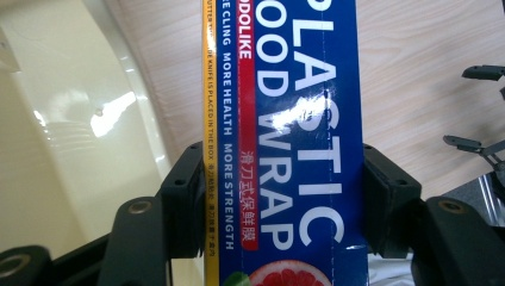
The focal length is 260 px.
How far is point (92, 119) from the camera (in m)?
0.311
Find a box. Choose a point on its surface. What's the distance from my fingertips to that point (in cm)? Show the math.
Where the fingertips would meet: pixel (274, 160), depth ~ 11.4 cm
Box: pixel (282, 141), depth ~ 8.6 cm
Ahead = object depth - fingertip depth = 8.6 - 11.4 = -2.8 cm
Right of the fingertips ~ 0.0 cm
Down from the fingertips ~ -0.8 cm
Straight-line distance = sqrt(ahead**2 + right**2 + down**2) = sqrt((-2.8)**2 + 0.0**2 + (-0.8)**2) = 2.9 cm
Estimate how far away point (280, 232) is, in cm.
8.2
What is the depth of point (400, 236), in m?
0.075
